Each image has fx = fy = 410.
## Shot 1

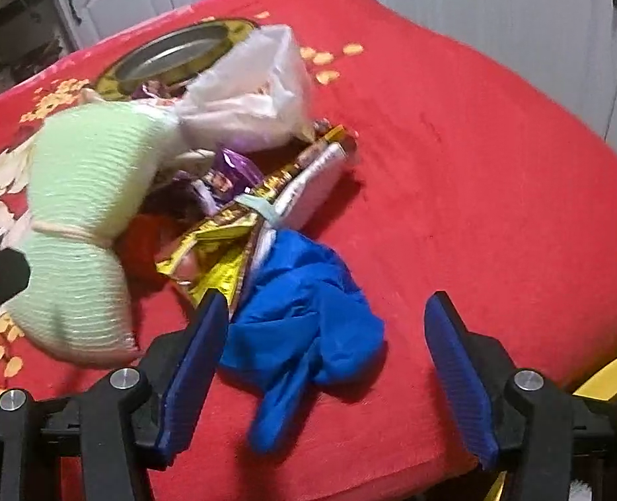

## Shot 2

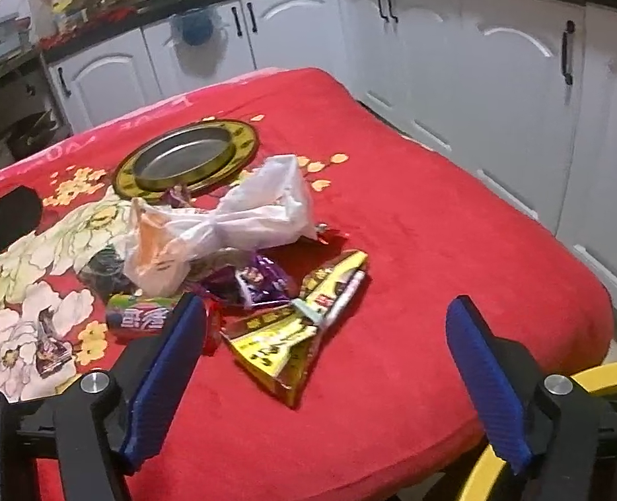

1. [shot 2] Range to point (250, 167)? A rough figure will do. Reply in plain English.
Depth: 454 mm.
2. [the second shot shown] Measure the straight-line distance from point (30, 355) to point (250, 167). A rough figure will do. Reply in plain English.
Looks like 309 mm.
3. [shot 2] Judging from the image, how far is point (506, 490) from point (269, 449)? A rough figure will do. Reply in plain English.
~172 mm
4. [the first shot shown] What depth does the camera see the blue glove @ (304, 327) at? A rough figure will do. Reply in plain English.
Somewhere near 141 mm.
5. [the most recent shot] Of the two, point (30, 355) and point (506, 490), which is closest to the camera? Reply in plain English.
It looks like point (506, 490) is nearer.
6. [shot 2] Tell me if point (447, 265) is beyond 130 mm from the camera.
yes
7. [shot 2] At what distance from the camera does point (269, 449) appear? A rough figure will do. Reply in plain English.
About 217 mm from the camera.
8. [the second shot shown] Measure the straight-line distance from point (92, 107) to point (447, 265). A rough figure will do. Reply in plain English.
Close to 1625 mm.
